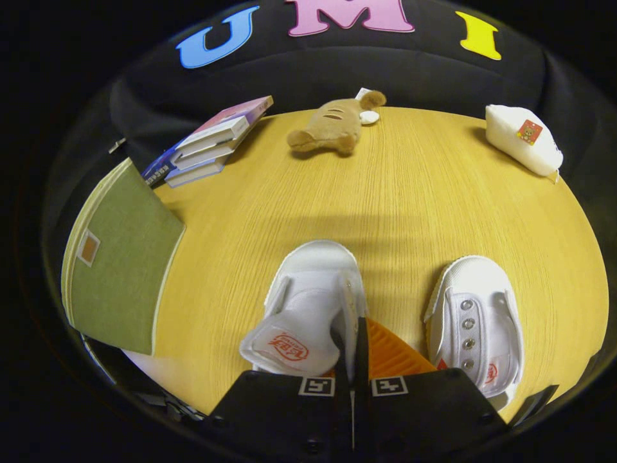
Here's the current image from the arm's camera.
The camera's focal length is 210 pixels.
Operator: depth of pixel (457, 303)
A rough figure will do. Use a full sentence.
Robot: In this image, the depth of pixel (457, 303) is roughly 5 in.
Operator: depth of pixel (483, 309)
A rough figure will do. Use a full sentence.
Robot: In this image, the depth of pixel (483, 309) is roughly 4 in.
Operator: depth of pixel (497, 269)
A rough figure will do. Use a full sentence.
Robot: In this image, the depth of pixel (497, 269) is roughly 5 in.
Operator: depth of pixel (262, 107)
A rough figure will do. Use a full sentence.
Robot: In this image, the depth of pixel (262, 107) is roughly 17 in.
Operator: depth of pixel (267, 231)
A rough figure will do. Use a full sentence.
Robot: In this image, the depth of pixel (267, 231) is roughly 11 in.
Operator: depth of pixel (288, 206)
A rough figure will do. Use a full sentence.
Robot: In this image, the depth of pixel (288, 206) is roughly 12 in.
